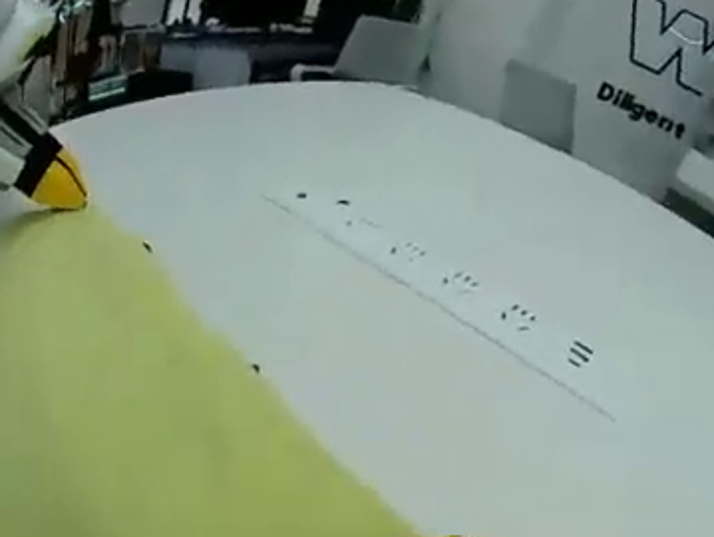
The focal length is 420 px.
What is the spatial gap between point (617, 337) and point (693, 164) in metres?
1.61

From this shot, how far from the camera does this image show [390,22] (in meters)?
1.98

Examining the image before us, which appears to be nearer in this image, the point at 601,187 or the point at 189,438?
the point at 189,438

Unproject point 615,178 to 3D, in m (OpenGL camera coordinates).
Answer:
(1.397, 0.573, -2.003)

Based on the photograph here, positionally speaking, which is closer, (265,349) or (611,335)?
(265,349)

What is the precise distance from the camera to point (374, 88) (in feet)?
2.88

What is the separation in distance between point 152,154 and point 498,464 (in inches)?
16.11

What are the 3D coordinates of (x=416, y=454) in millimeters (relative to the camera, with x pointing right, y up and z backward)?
(21, -70, -147)

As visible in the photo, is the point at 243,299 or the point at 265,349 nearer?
the point at 265,349

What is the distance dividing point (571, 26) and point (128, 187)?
2469mm

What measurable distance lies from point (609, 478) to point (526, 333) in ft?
0.32

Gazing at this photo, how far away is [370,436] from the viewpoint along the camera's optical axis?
152 mm

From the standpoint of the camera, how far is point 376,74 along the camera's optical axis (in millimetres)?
2016

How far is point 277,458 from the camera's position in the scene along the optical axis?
0.439ft

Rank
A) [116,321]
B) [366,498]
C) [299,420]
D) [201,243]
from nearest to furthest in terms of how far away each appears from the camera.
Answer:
[366,498] < [299,420] < [116,321] < [201,243]

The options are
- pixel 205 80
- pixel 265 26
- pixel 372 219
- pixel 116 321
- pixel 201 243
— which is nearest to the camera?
pixel 116 321

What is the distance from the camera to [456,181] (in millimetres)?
416

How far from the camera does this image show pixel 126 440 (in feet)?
0.42

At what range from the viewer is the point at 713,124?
154.2 cm

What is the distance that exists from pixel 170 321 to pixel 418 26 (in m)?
2.28

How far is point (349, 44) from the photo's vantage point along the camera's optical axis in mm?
2031

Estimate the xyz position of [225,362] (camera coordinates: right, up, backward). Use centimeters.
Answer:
(-5.6, -3.7, -16.7)

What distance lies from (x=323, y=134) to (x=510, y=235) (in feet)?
0.87
